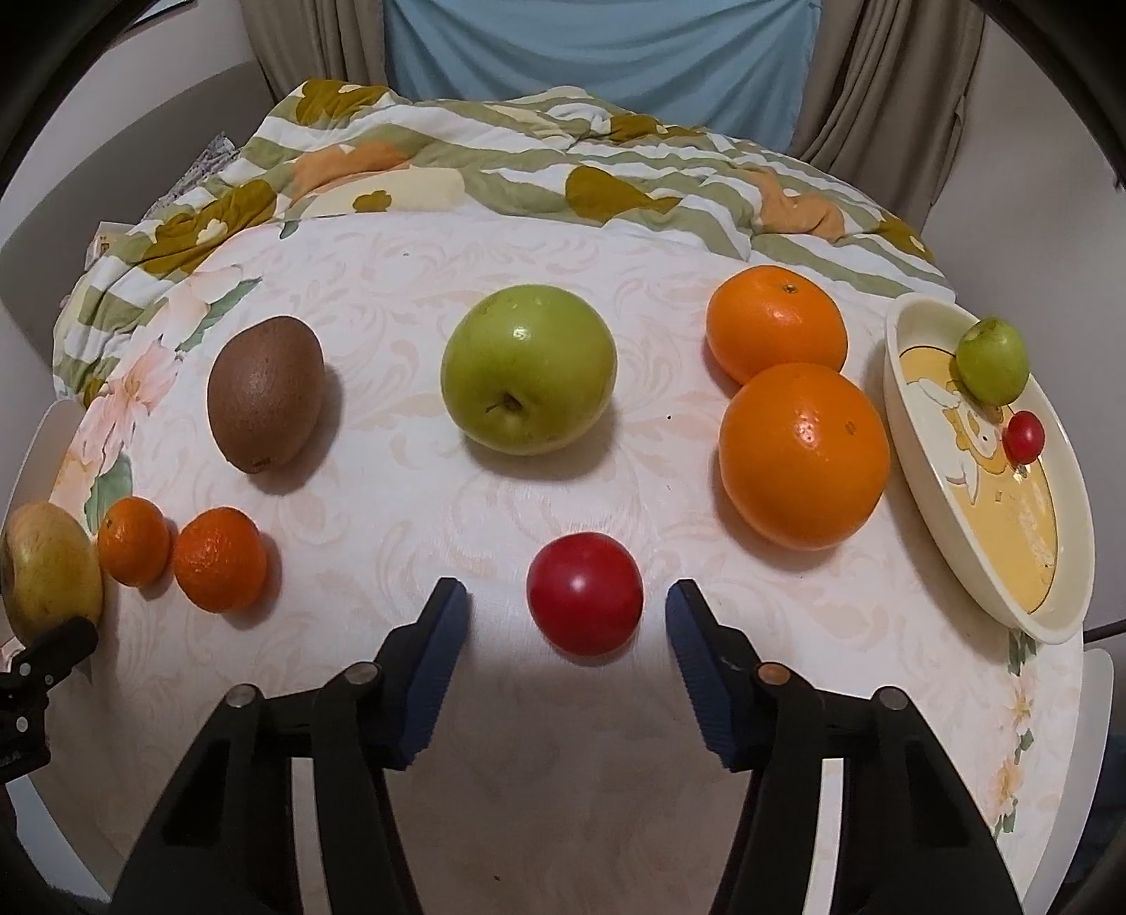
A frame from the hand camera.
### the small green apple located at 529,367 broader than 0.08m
no

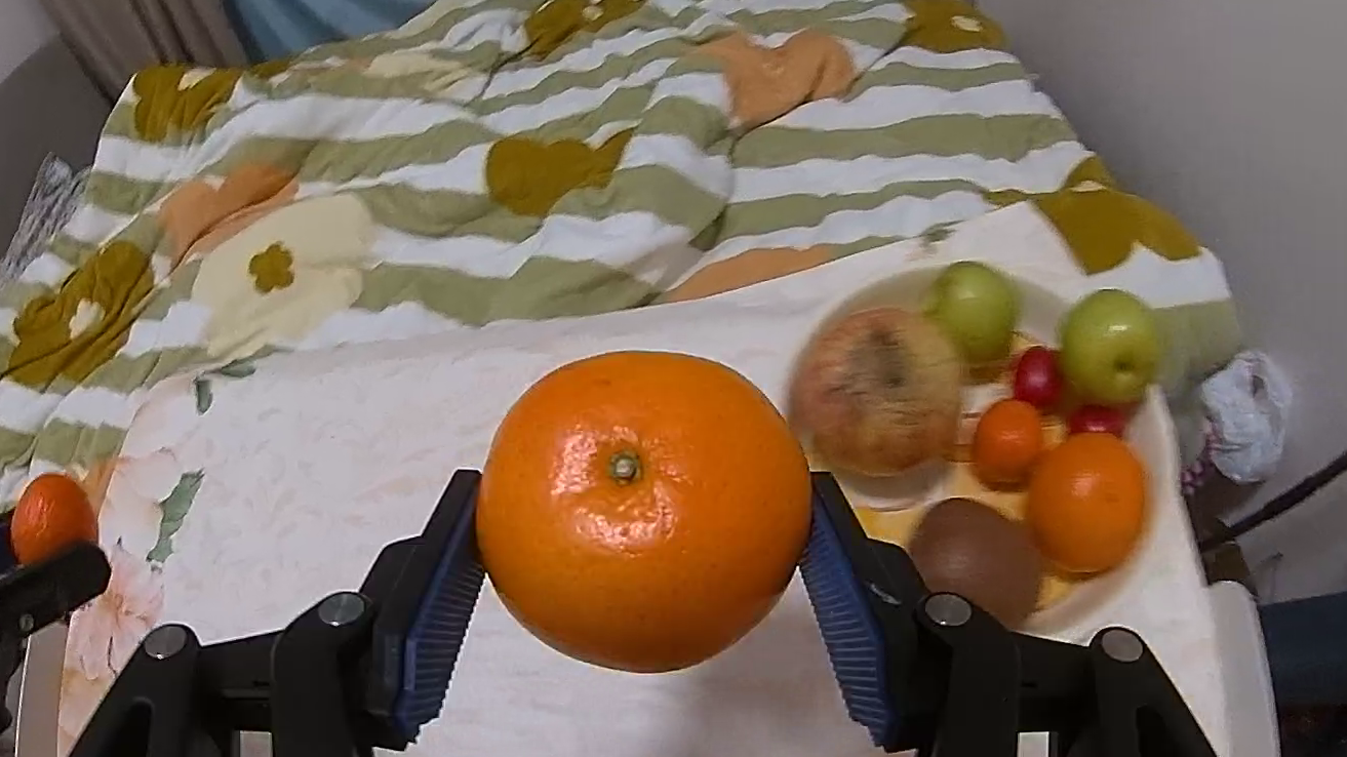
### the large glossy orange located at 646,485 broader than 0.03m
yes

